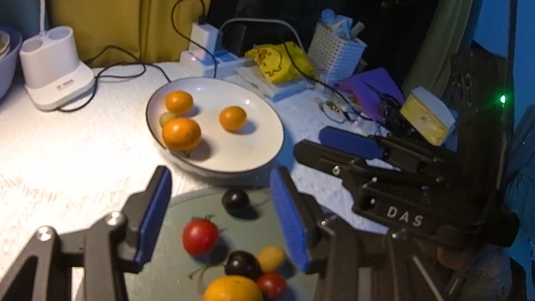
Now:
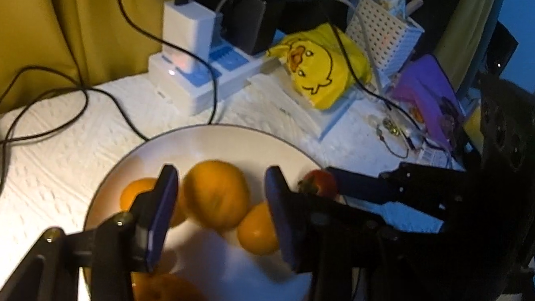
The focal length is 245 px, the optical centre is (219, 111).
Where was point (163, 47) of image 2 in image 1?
[190, 44]
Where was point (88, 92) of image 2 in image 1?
[145, 65]
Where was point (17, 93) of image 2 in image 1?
[101, 60]
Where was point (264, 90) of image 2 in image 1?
[244, 75]
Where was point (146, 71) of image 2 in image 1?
[178, 60]
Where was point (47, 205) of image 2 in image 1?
[122, 105]
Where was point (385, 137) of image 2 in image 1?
[325, 110]
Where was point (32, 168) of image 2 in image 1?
[113, 92]
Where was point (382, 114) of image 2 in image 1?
[326, 98]
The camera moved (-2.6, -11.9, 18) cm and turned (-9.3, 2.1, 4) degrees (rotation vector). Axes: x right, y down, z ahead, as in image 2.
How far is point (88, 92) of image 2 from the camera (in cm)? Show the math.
Same point in image 1: (145, 65)
Lens distortion: too large to triangulate
Depth ≈ 22.0 cm
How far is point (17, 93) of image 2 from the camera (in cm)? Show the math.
Same point in image 1: (101, 60)
Lens distortion: too large to triangulate
Depth ≈ 18.2 cm
